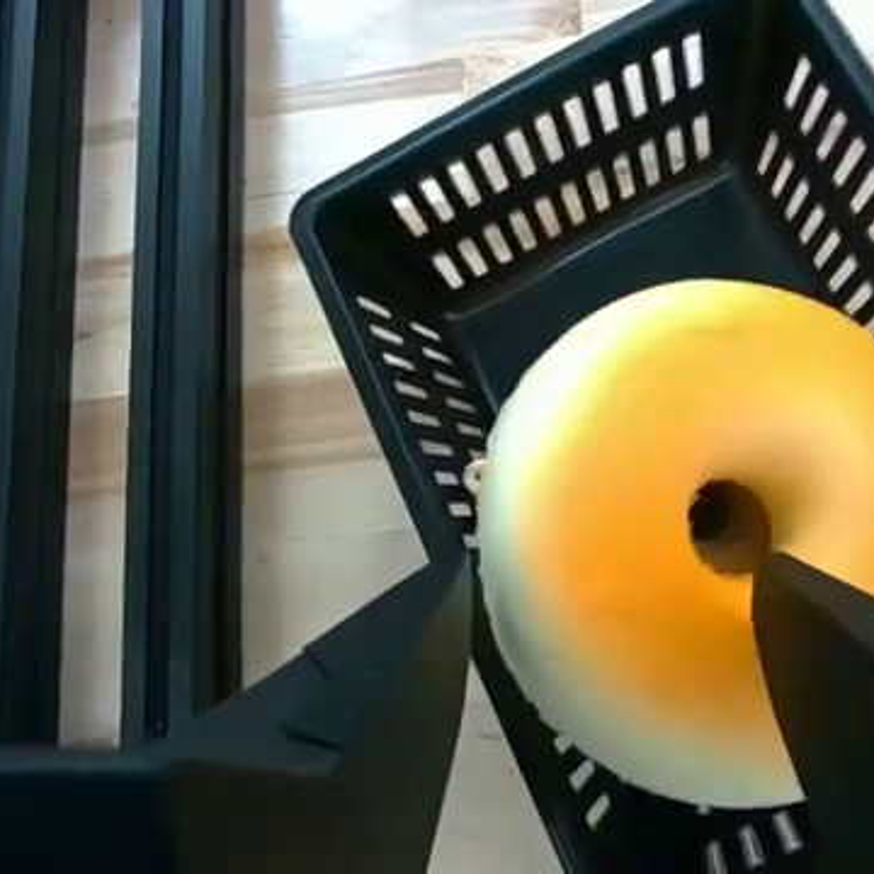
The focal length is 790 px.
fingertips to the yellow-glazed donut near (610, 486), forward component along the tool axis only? It's 0.008 m.
